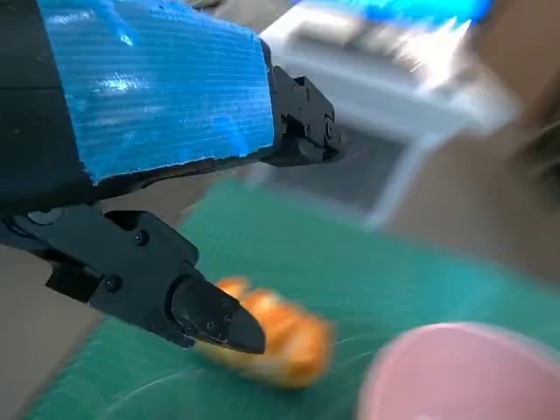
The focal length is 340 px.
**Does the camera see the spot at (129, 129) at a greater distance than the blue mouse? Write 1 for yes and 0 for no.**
There isn't a blue mouse in this view.

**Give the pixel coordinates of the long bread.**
(280, 336)

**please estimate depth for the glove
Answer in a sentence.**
I can't see the glove here.

